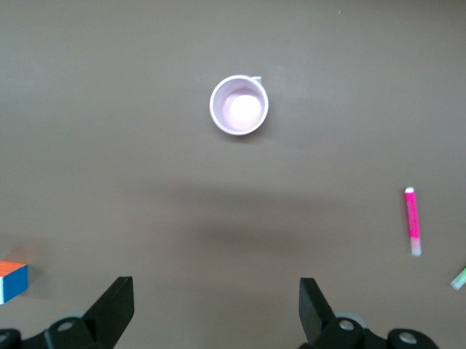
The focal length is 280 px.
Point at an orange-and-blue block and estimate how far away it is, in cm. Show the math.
Location: (11, 281)
Endpoints: (14, 262), (14, 297)
Apparent size = 297 - 262 = 35 px
Physical size ≈ 7.2 cm
Depth = focal length · physical size / apparent size = 280 · 7.2 / 35 = 57.6 cm
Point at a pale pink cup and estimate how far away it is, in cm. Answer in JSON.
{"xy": [239, 106], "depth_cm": 52.0}
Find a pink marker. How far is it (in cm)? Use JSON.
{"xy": [413, 222], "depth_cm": 52.3}
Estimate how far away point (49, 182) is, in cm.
58.0
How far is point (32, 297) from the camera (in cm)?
62.6
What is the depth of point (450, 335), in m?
0.559
